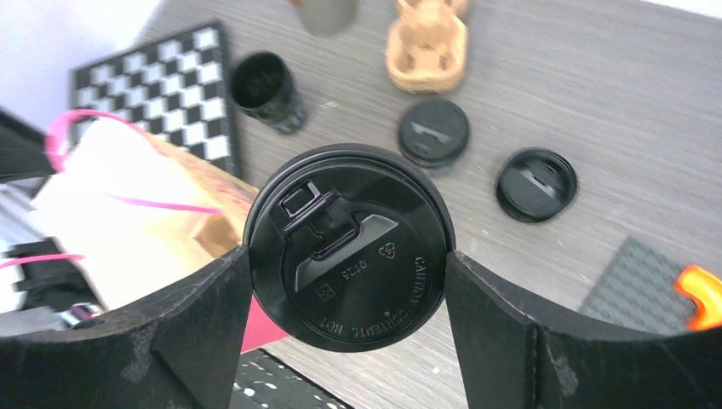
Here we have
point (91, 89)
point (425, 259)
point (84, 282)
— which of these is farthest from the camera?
point (91, 89)

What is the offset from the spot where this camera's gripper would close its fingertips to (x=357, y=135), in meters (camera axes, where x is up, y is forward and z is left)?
(0.132, 0.426, -0.004)

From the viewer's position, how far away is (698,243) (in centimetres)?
45.4

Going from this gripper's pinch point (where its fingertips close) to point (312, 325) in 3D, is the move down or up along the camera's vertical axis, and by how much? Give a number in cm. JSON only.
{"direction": "down", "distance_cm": 2.9}

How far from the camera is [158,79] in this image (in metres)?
0.65

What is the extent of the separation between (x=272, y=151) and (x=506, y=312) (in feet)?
1.81

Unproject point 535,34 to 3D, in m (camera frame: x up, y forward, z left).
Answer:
(0.265, 0.555, -0.273)

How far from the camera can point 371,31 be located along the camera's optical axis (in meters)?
0.61

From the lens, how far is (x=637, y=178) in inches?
19.03

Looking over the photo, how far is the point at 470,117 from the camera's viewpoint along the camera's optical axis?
1.792 feet

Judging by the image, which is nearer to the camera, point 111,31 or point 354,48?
point 354,48

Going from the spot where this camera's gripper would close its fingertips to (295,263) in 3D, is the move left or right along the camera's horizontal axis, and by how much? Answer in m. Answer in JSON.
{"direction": "left", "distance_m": 0.021}

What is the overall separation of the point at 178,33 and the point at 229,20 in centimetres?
9.6

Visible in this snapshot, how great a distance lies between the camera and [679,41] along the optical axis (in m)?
0.51

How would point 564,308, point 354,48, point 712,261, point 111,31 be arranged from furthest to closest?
point 111,31
point 354,48
point 712,261
point 564,308

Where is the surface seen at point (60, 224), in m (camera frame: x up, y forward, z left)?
(-0.014, 0.323, 0.262)

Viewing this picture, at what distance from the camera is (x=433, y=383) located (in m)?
0.48

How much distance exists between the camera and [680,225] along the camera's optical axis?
46.2 cm

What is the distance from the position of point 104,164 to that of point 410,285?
290 mm

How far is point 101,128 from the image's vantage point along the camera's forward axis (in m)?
0.33

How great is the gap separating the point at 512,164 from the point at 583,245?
0.14m

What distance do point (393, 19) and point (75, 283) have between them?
0.62 metres

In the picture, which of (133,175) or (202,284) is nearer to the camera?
(202,284)

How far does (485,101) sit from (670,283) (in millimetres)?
330

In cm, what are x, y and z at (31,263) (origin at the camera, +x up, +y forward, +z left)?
(-6.9, 46.1, 41.2)

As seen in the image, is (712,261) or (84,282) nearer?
(712,261)

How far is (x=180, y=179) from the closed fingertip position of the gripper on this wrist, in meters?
0.20
